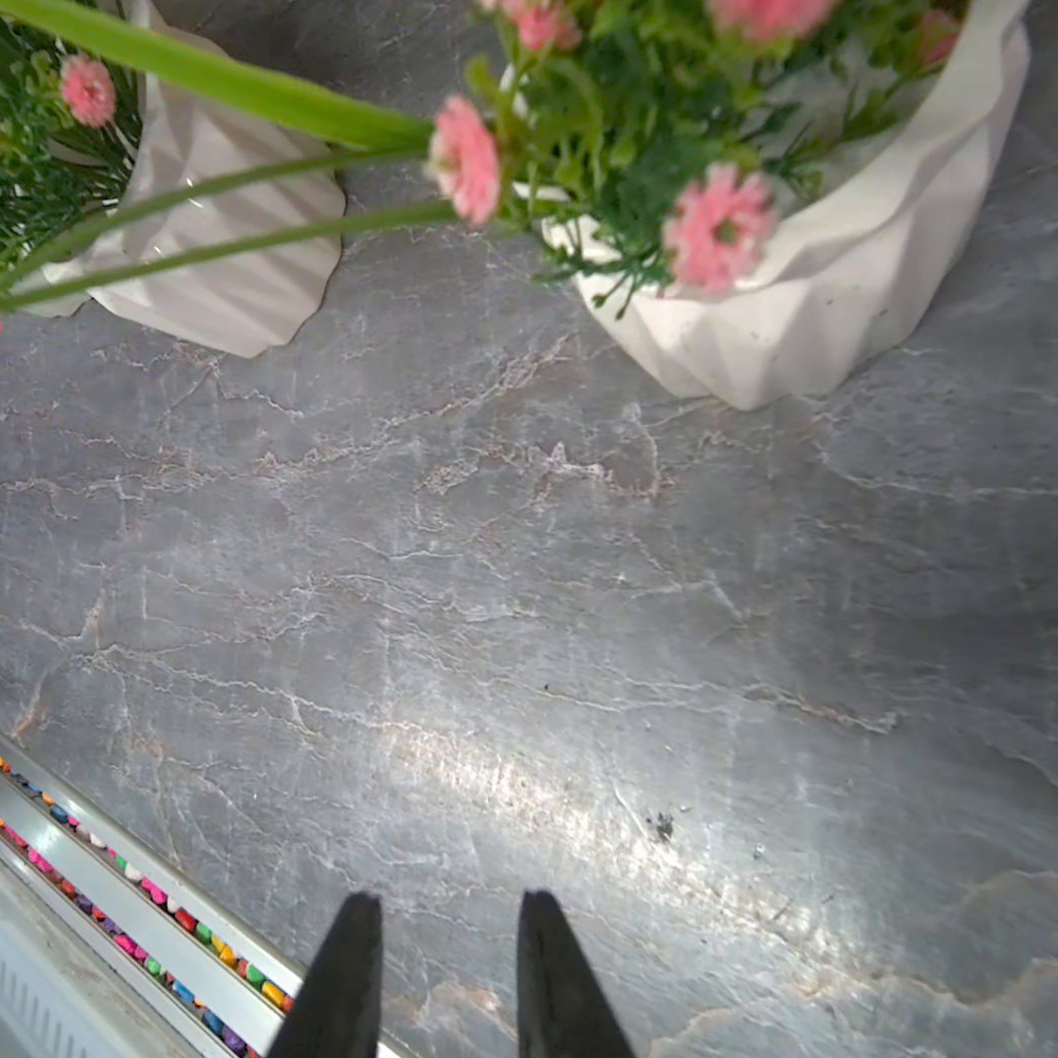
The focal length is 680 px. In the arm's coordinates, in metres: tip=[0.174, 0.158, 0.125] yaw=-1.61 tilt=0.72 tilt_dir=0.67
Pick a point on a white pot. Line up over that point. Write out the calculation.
White pot: pixel (834, 299)
Where the gripper would land: (647, 763)
Offset right in the picture: about 0.049 m
Offset up in the picture: about 0.096 m
Picture right, in the arm's axes = (cos(yaw), sin(yaw)) = (cos(-1.61), sin(-1.61)) = (-0.039, -0.999)
Picture up, in the arm's axes = (-sin(yaw), cos(yaw)) = (0.999, -0.039)
Move = offset right * picture right + offset up * picture up = 0.049 * (-0.039, -0.999) + 0.096 * (0.999, -0.039) = (0.094, -0.053) m
Target = tip + move = (0.174, 0.158) + (0.094, -0.053) = (0.268, 0.105) m
Distance to move = sqrt(0.094^2 + (-0.053)^2) = 0.108 m
Lined up before the move (within 0.02 m)? 0.108 >= 0.02, so no
